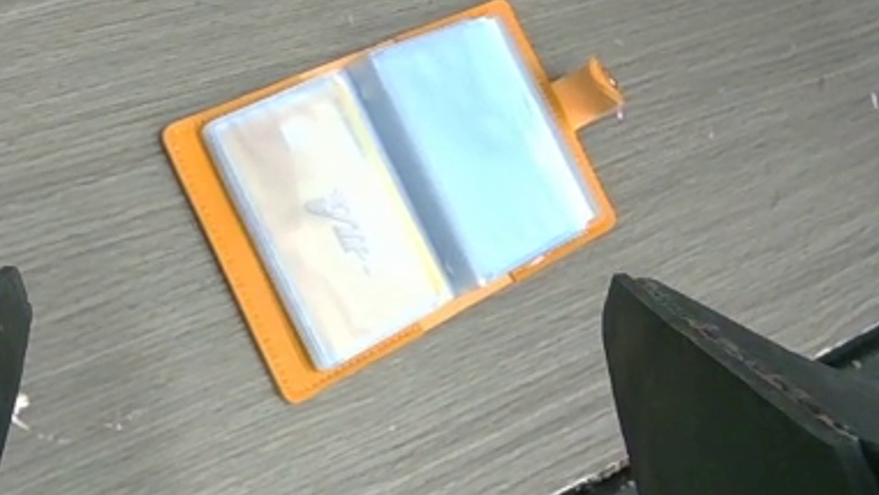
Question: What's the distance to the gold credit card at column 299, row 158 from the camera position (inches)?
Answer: 14.0 in

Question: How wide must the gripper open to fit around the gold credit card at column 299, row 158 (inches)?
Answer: 2.3 in

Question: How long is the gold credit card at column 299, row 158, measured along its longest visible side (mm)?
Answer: 93 mm

